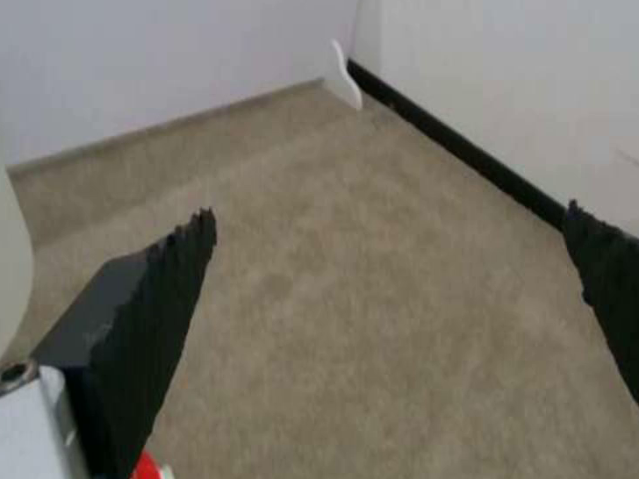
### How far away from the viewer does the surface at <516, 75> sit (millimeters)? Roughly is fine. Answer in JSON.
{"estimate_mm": 1005}

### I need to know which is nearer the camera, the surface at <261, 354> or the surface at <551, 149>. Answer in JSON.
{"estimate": "surface at <261, 354>"}

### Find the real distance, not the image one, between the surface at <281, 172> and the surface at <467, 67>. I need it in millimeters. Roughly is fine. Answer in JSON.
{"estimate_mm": 547}

